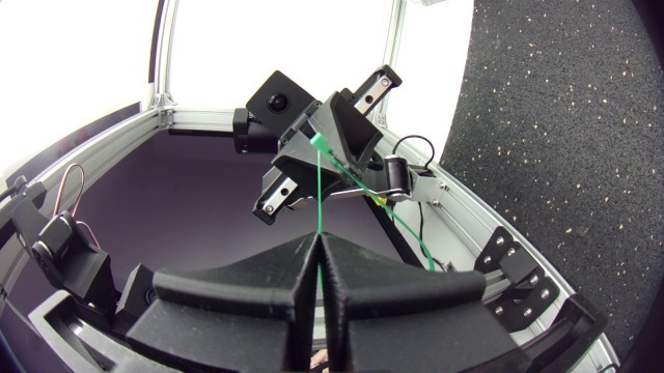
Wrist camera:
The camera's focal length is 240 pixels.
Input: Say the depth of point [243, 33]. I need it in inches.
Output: 24.5 in
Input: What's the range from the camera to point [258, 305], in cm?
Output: 3.6 cm
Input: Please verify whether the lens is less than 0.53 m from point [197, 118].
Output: No
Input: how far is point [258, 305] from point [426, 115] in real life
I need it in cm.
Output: 60.9 cm
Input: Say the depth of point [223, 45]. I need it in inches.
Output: 24.6 in
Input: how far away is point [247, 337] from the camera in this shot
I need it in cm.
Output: 3.3 cm
